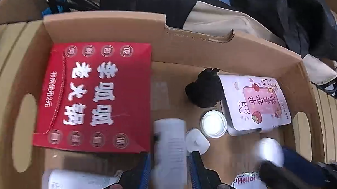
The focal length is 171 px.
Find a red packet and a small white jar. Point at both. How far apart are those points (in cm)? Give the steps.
Red packet: at (93, 97), depth ≈ 13.5 cm
Small white jar: at (213, 123), depth ≈ 17.5 cm
Difference across the image ≈ 11.3 cm
Depth difference = 17.5 - 13.5 = 4.0 cm
Total distance = √(difference across the image² + depth difference²) = √(11.3² + 4.0²) = 12.0 cm
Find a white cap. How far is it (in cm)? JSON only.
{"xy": [196, 141], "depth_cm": 16.6}
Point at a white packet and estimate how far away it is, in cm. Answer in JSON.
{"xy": [73, 185], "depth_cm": 10.4}
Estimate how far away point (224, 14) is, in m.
0.242
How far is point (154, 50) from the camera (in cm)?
16.9
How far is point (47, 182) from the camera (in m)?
0.100
